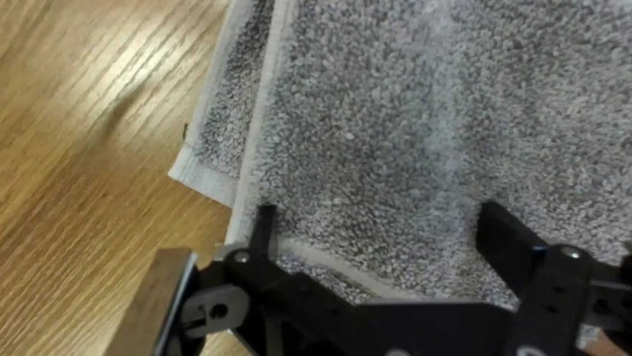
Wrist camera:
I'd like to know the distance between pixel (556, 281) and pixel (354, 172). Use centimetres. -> 8.4 centimetres
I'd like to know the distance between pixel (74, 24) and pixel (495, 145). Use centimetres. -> 18.4 centimetres
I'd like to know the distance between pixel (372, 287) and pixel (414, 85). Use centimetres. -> 9.2 centimetres
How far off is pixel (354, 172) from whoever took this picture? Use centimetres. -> 15.9 centimetres
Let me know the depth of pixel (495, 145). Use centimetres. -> 15.7 centimetres
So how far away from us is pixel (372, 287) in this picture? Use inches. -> 6.7 inches
